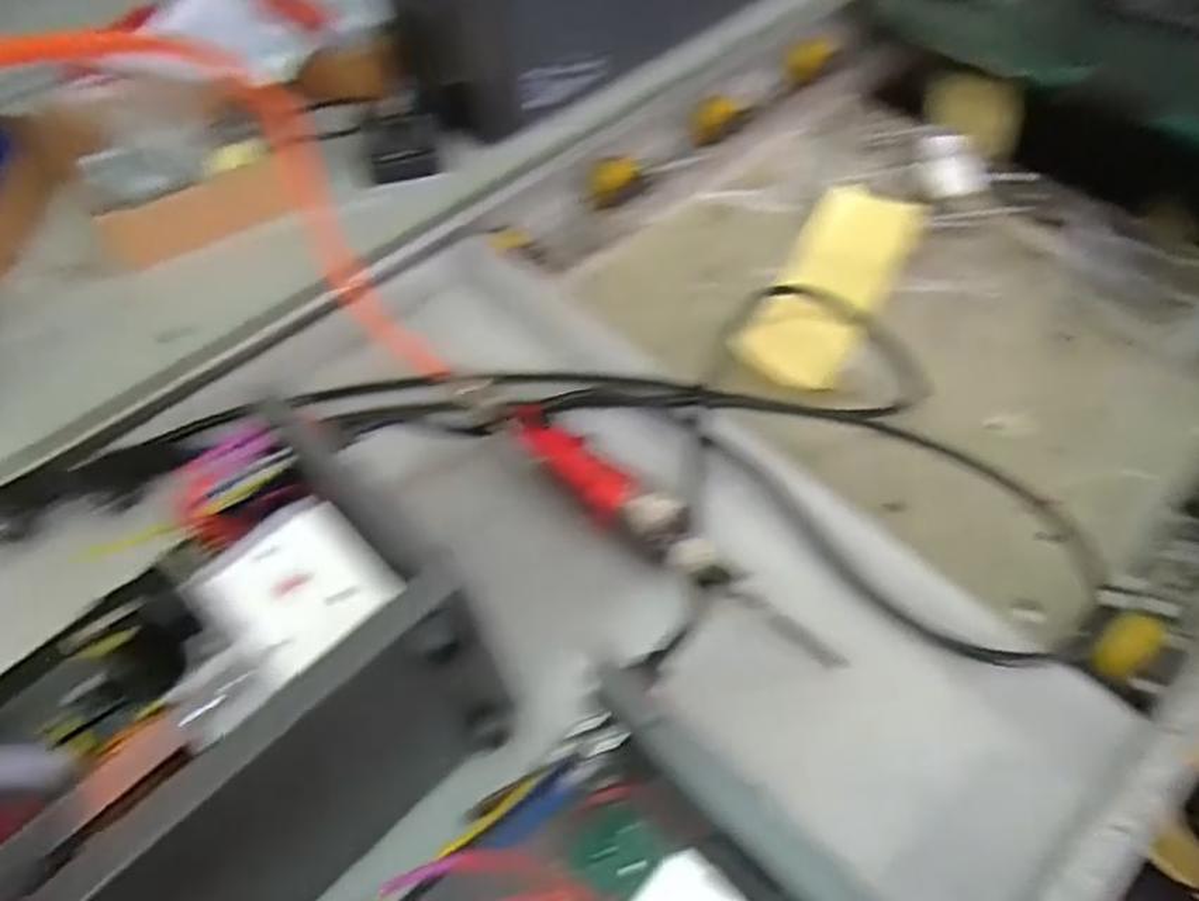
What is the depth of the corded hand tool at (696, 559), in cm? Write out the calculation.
Opposite edges: (511, 414), (844, 661)
Real size parallel to the image plane ≈ 24.8 cm
Size in the image = √((844 − 511)² + (661 − 414)²) = 415 px
Focal length ≈ 790 px
Distance from the camera = focal length × real size / size in the image = 790 × 24.8 / 415 = 47.2 cm
